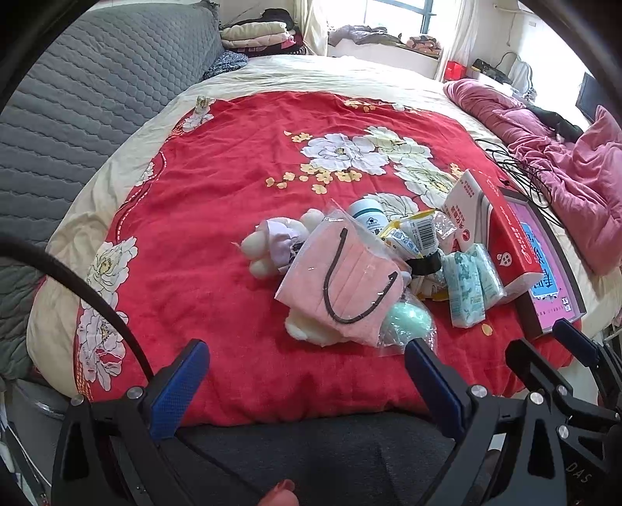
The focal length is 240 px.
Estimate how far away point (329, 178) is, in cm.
35.7
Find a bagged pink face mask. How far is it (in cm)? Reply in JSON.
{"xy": [344, 281], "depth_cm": 19.4}
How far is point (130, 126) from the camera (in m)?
0.481
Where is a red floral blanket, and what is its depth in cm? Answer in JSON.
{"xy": [243, 162], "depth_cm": 37.6}
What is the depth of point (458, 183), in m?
0.290
